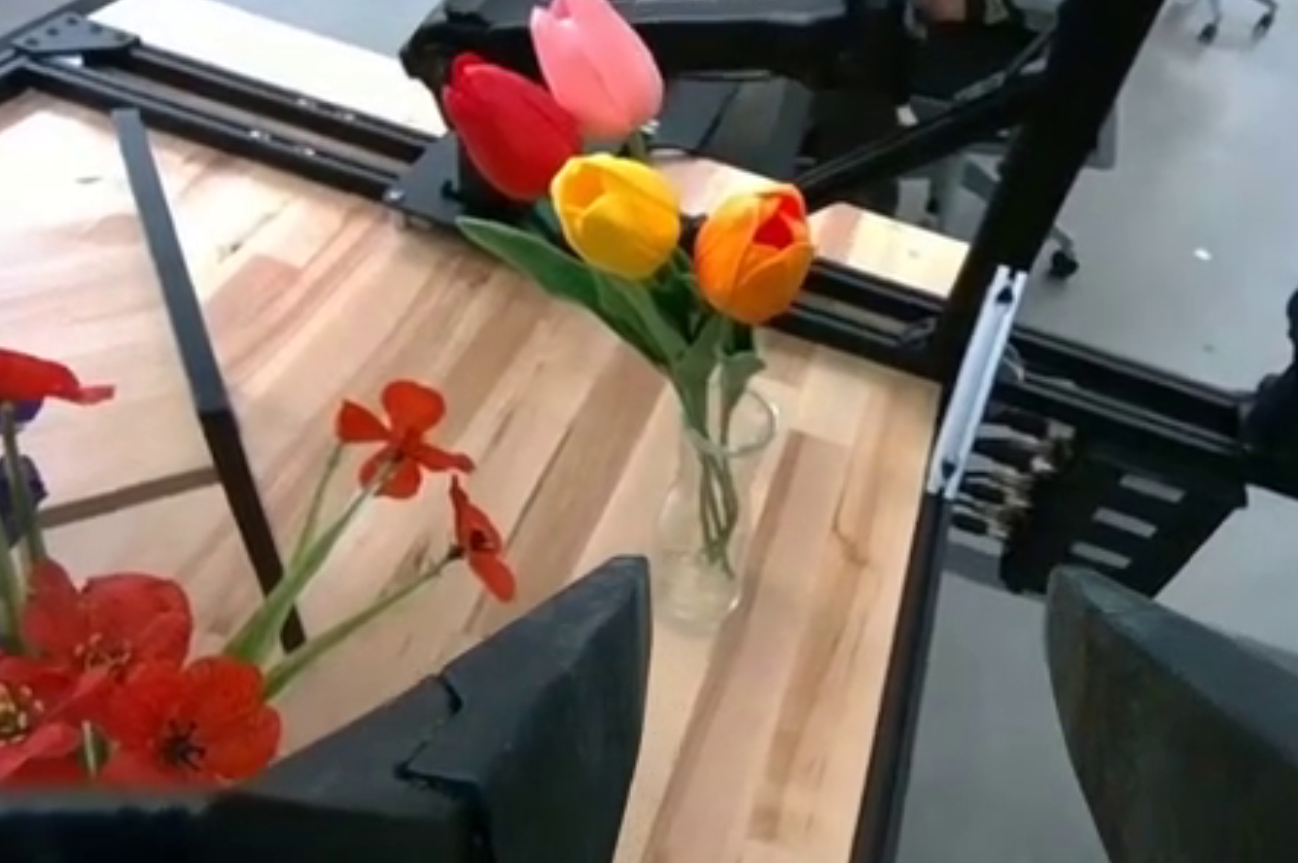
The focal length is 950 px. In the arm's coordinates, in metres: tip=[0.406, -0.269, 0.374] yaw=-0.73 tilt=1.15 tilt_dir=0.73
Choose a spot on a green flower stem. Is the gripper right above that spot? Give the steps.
Green flower stem: at (7, 412)
Where the gripper would land: below the image
Offset right in the image ≈ -0.160 m
Offset up in the image ≈ 0.082 m
Image right, in the arm's axes = (cos(yaw), sin(yaw)) = (cos(-0.73), sin(-0.73)) = (0.745, -0.667)
Image up, in the arm's axes = (-sin(yaw), cos(yaw)) = (0.667, 0.745)
Move = offset right * image right + offset up * image up = -0.160 * (0.745, -0.667) + 0.082 * (0.667, 0.745) = (-0.065, 0.168) m
Target = tip + move = (0.406, -0.269) + (-0.065, 0.168) = (0.341, -0.101) m
Distance to move = sqrt((-0.065)^2 + 0.168^2) = 0.180 m
Lined up (within 0.02 m)? 0.180 >= 0.02, so no
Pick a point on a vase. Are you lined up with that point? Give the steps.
Vase: at (727, 427)
Where the gripper would land: below the image
Offset right in the image ≈ 0.013 m
Offset up in the image ≈ 0.227 m
Image right, in the arm's axes = (cos(yaw), sin(yaw)) = (cos(-0.73), sin(-0.73)) = (0.745, -0.667)
Image up, in the arm's axes = (-sin(yaw), cos(yaw)) = (0.667, 0.745)
Move = offset right * image right + offset up * image up = 0.013 * (0.745, -0.667) + 0.227 * (0.667, 0.745) = (0.161, 0.160) m
Target = tip + move = (0.406, -0.269) + (0.161, 0.160) = (0.567, -0.109) m
Distance to move = sqrt(0.161^2 + 0.160^2) = 0.227 m
Lined up (within 0.02 m)? 0.227 >= 0.02, so no
